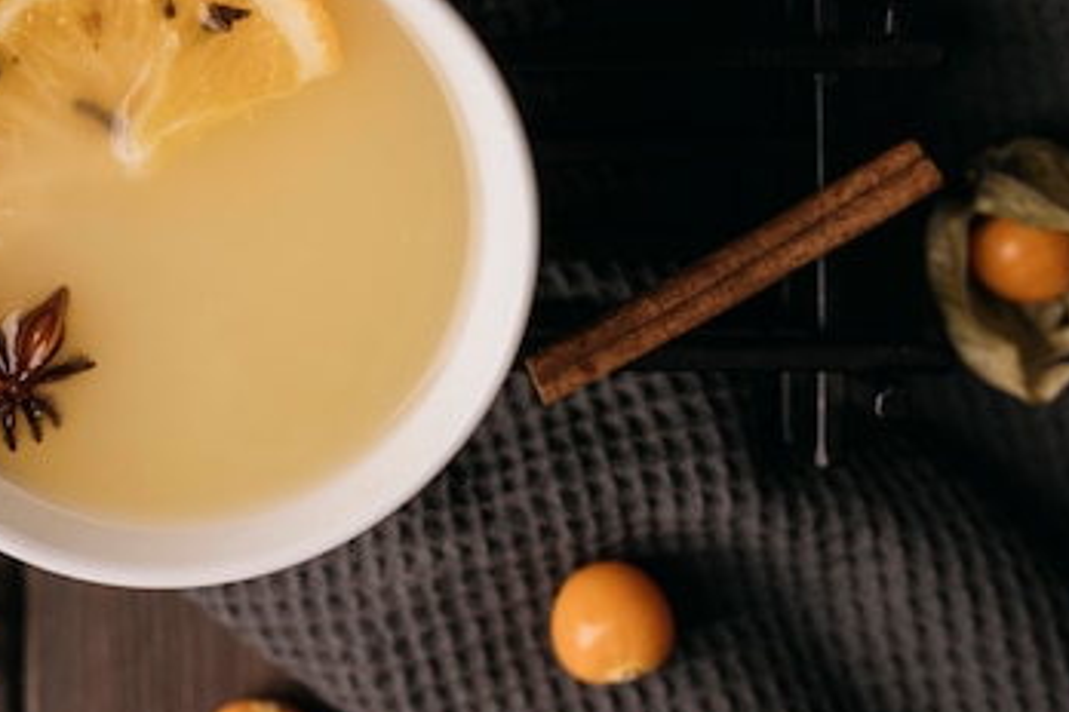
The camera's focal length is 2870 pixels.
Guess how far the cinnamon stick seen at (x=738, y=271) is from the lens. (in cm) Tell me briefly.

46.4 centimeters, roughly.

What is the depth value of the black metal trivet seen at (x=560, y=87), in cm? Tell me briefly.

48.9 centimeters or so.

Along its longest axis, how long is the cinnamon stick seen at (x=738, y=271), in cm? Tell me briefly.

7.3 centimeters, roughly.

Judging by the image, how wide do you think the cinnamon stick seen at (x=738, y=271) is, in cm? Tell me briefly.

About 0.9 centimeters, judging by the image.

